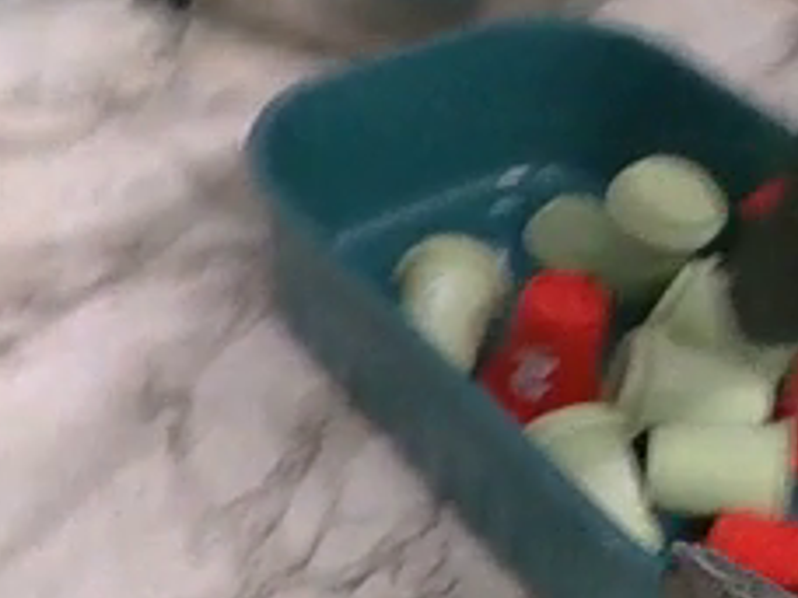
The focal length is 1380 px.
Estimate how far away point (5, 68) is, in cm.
56.6
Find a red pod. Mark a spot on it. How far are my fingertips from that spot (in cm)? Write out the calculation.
Where the fingertips would meet: at (220, 572), depth ≈ 15.0 cm
Red pod: at (540, 368), depth ≈ 40.5 cm
Forward = object depth - fingertip depth = 40.5 - 15.0 = 25.5 cm
Right of the fingertips ≈ 8.4 cm
Down from the fingertips ≈ -2.9 cm
Straight-line distance = √(forward² + right² + down²) = √(25.5² + 8.4² + (-2.9)²) = 27.0 cm
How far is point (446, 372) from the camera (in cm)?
35.3
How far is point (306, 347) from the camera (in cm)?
45.1
